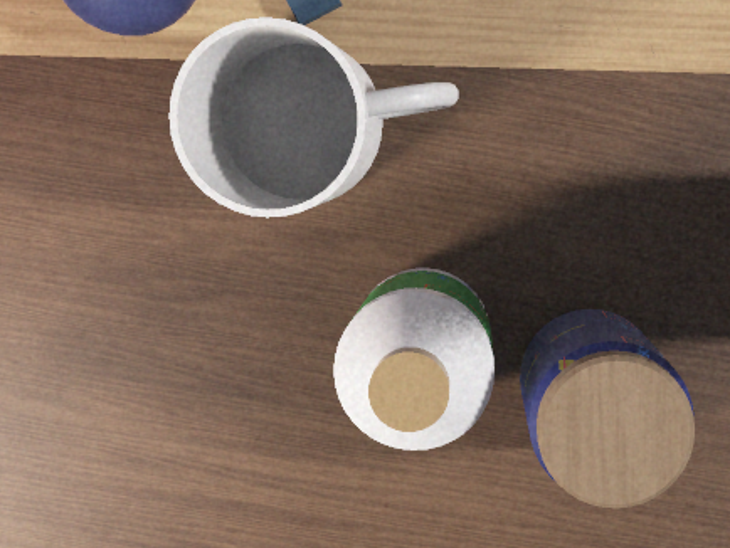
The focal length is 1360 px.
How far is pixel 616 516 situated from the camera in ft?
2.123

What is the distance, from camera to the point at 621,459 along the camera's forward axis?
512 millimetres

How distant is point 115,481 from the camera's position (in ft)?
2.181

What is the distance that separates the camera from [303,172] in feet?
2.092

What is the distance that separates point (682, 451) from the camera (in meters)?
0.510

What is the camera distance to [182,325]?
65.5 cm

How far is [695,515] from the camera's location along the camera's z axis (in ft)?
2.113
